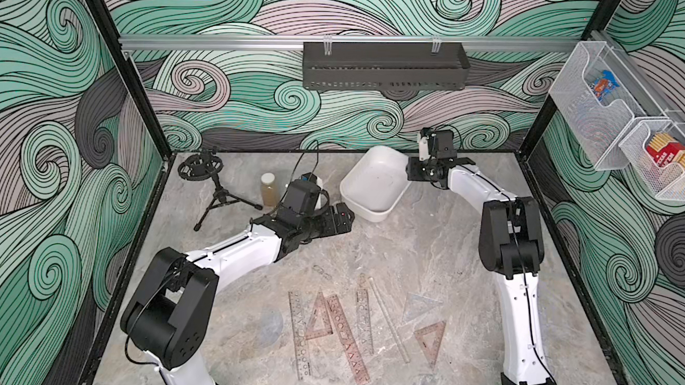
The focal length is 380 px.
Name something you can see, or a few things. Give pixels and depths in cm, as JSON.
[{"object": "blue clear protractor", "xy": [271, 322], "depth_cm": 88.3}, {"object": "red card boxes", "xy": [664, 148], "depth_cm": 67.5}, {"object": "blue packet in bin", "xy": [607, 81], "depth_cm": 85.0}]
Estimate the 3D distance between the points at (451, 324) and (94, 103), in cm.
99.2
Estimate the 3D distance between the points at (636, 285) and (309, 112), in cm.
92.4
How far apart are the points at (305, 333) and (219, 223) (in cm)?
39.6
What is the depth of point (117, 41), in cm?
95.7
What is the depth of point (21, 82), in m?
0.700
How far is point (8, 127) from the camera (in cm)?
66.2
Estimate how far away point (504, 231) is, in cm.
65.6
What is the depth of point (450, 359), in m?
0.830
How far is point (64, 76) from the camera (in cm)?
80.9
